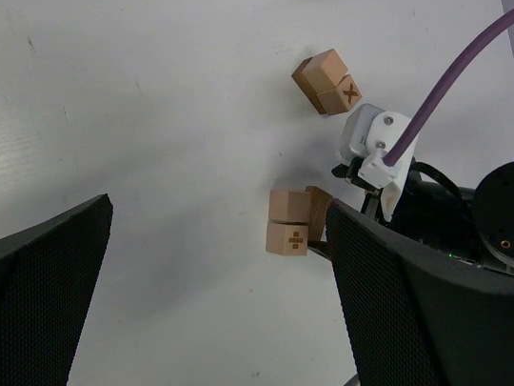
(1) what's the forward distance to the small cube at (290, 205) from the fingertips along the gripper's axis
Solution: Roughly 120 millimeters.
(2) How big is the sideways gap from the hand to the small cube at (290, 205), and which way?
Solution: Estimate: 64 millimeters to the right.
(3) Does the block at (286, 238) appear on the right-hand side relative to the gripper? Write 1 for yes and 0 for no.
Solution: 1
